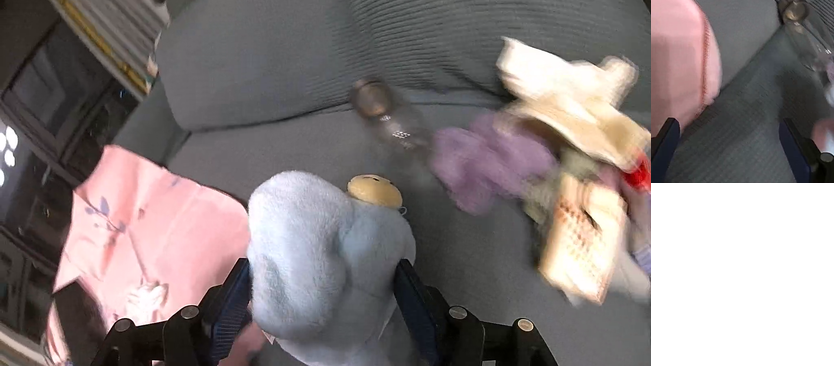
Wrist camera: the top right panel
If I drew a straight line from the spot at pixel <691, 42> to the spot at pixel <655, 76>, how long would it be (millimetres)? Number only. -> 55
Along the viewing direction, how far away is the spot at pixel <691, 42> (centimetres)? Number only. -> 18.8
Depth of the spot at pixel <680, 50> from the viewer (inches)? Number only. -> 7.1
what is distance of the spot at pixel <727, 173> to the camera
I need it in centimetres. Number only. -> 17.0
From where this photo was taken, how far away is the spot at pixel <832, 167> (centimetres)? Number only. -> 7.0
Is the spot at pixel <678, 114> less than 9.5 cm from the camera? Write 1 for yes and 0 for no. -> 0
